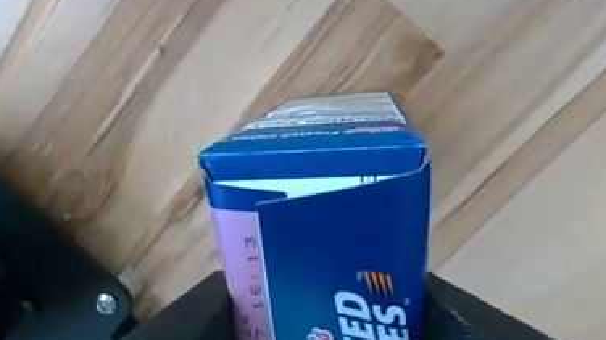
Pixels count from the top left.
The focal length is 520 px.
Question: how far away is point 147,187 from point 55,123
Give it in m. Roughly is fine.
Answer: 0.05 meters.

Question: Estimate the distance that separates point 547,60 and point 94,86. Give it in m. Roughly is fine.
Answer: 0.18 meters.

Question: How far off is point 500,39 from whoever took this picture, in m? Roughly is fine.
Answer: 0.19 meters.

Question: How far is it from point 163,97 over to point 424,4, in m? Roughly is fine.
Answer: 0.11 meters.

Question: Figure out whether point 55,123 or point 547,60 is nearer the camera.
Answer: Point 547,60.

Question: Is point 424,4 less than 0.15 meters out from the lens? (yes/no)
Answer: No.

Question: What's the z-distance of point 147,187 from the camera, in m? Roughly is fine.
Answer: 0.23 meters.

